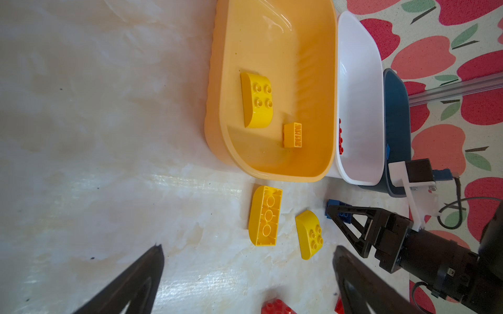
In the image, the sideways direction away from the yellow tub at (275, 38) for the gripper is left.
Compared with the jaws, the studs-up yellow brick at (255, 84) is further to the right in the image.
